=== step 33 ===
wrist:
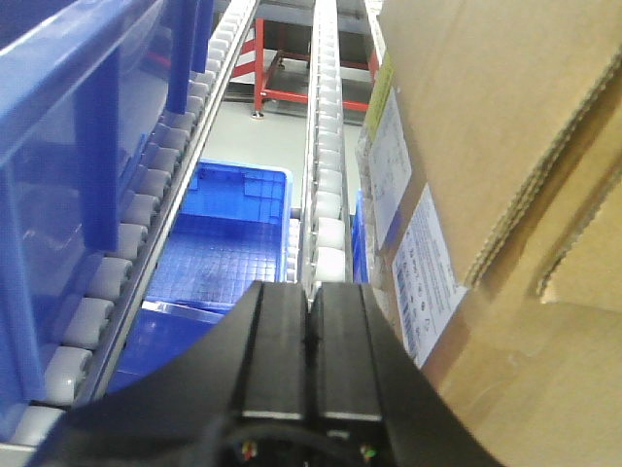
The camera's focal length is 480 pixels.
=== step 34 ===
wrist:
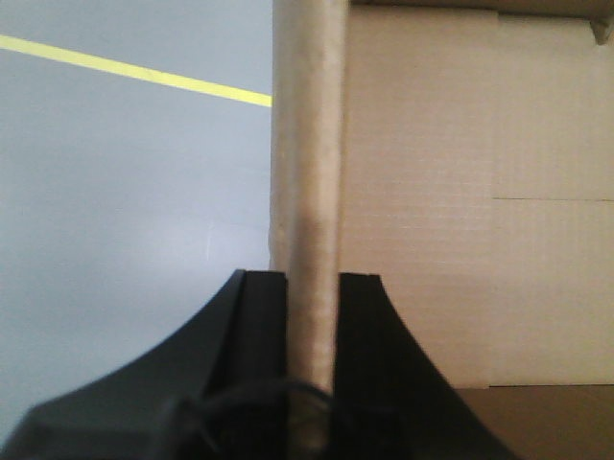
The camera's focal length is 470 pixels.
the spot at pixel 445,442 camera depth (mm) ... 63
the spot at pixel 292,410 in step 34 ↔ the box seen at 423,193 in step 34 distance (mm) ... 236
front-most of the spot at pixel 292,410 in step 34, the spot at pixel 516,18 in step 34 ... spot at pixel 292,410 in step 34
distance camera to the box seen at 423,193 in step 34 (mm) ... 301
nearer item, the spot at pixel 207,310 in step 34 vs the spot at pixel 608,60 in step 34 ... spot at pixel 207,310 in step 34
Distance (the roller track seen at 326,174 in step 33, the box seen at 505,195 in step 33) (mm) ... 302
